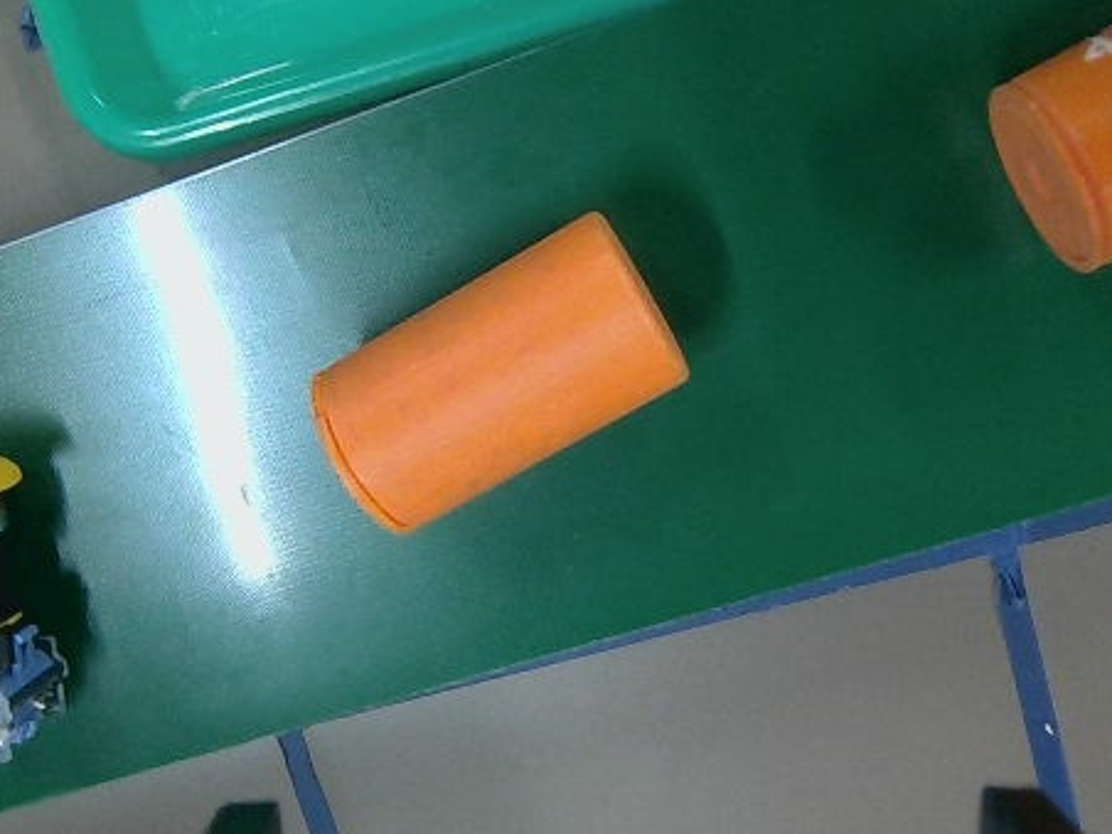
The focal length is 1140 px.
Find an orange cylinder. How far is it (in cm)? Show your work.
Location: (552, 345)
Opposite edges: (338, 467), (648, 290)
Span in the image = sqrt((648 - 338)^2 + (467 - 290)^2) = 357 px
True span ≈ 7.6 cm
Depth = focal length * true span / span in the image = 1140 * 7.6 / 357 = 24.3 cm
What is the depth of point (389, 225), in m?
0.29
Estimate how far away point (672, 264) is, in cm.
28.6
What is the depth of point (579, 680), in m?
0.39
